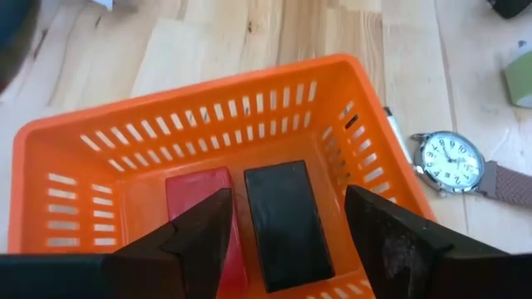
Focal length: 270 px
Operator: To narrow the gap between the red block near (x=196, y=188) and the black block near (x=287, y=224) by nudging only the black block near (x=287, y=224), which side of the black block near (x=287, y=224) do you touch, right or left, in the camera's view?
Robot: Right
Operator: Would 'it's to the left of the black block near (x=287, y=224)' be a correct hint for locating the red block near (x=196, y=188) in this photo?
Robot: Yes
